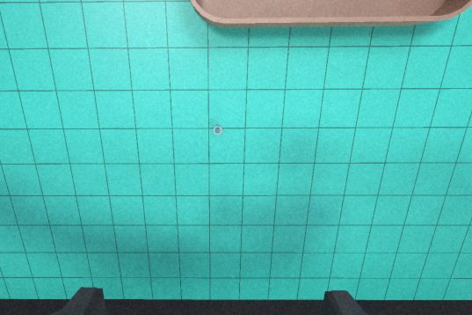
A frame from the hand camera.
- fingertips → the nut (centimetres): 27
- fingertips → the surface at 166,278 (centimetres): 34
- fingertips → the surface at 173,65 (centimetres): 29
